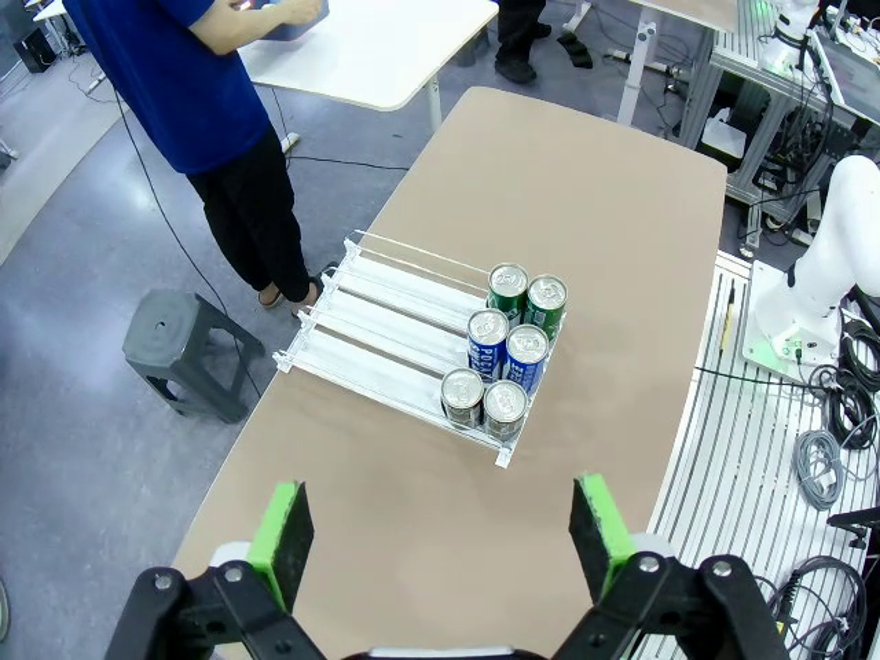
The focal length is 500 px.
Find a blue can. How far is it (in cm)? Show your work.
Pixel: (487, 326)
Endpoints: (469, 345), (505, 345)
Apparent span = 505 - 469 = 36 px
Real span: about 4.3 cm
Depth = focal length * real span / apparent span = 500 * 4.3 / 36 = 59.7 cm
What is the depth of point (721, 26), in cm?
115.9
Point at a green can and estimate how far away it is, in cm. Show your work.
Pixel: (547, 294)
Endpoints: (527, 303), (564, 309)
Apparent span = sqrt((564 - 527)^2 + (309 - 303)^2) = 37 px
Real span: about 4.7 cm
Depth = focal length * real span / apparent span = 500 * 4.7 / 37 = 63.5 cm
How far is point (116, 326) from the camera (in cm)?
186.1
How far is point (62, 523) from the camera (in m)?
1.464
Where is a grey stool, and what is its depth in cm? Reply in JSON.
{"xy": [172, 322], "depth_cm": 135.3}
